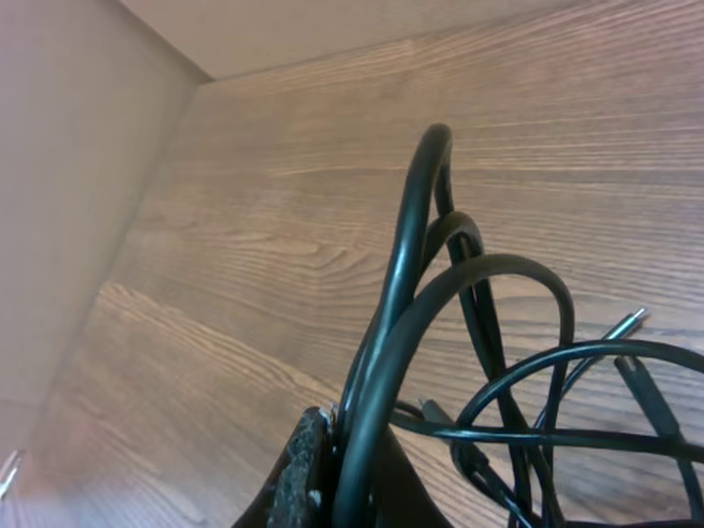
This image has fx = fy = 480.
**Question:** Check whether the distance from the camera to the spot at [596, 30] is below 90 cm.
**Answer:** yes

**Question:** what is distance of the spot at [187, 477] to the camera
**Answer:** approximately 48.9 cm

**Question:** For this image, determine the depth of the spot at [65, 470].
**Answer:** approximately 64.6 cm

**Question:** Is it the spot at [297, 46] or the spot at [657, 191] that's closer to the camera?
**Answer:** the spot at [657, 191]

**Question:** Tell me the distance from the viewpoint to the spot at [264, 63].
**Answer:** approximately 70.9 cm

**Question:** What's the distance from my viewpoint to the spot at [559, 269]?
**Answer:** approximately 33.1 cm

